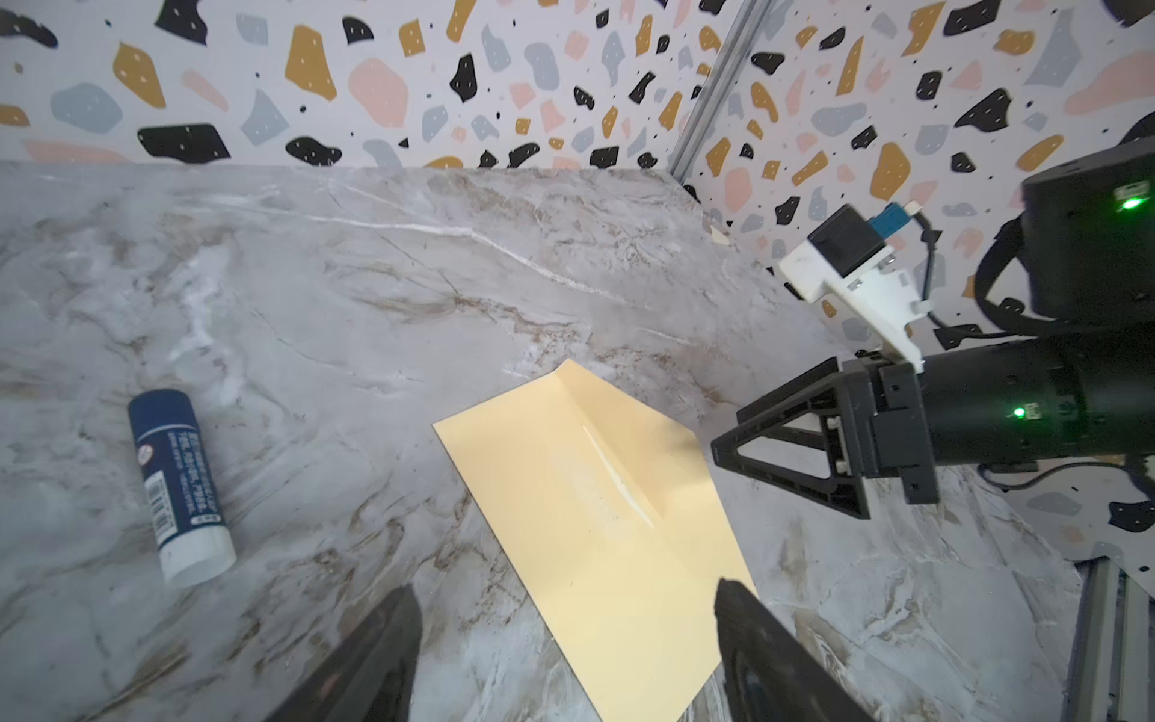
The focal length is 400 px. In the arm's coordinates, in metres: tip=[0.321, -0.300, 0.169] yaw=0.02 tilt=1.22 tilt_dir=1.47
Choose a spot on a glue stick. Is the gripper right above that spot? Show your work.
Glue stick: at (194, 543)
Going straight down, the gripper lands at: (471, 700)
Error right in the image ≈ -0.138 m
Error up in the image ≈ 0.049 m
Image right, in the arm's axes = (cos(yaw), sin(yaw)) = (cos(0.02), sin(0.02)) = (1.000, 0.020)
Image up, in the arm's axes = (-sin(yaw), cos(yaw)) = (-0.020, 1.000)
Move = error right × image right + error up × image up = -0.138 × (1.000, 0.020) + 0.049 × (-0.020, 1.000) = (-0.139, 0.046) m
Target = tip + move = (0.321, -0.300) + (-0.139, 0.046) = (0.182, -0.254) m
Distance to move = √((-0.139)² + 0.046²) = 0.146 m
Lined up (within 0.02 m)? 0.146 ≥ 0.02, so no
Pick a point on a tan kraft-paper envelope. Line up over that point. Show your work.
Tan kraft-paper envelope: at (583, 472)
Going straight down, the gripper lands at: (471, 700)
Error right in the image ≈ 0.062 m
Error up in the image ≈ 0.128 m
Image right, in the arm's axes = (cos(yaw), sin(yaw)) = (cos(0.02), sin(0.02)) = (1.000, 0.020)
Image up, in the arm's axes = (-sin(yaw), cos(yaw)) = (-0.020, 1.000)
Move = error right × image right + error up × image up = 0.062 × (1.000, 0.020) + 0.128 × (-0.020, 1.000) = (0.059, 0.129) m
Target = tip + move = (0.321, -0.300) + (0.059, 0.129) = (0.380, -0.171) m
Distance to move = √(0.059² + 0.129²) = 0.142 m
Lined up before moving (within 0.02 m)? 0.142 ≥ 0.02, so no
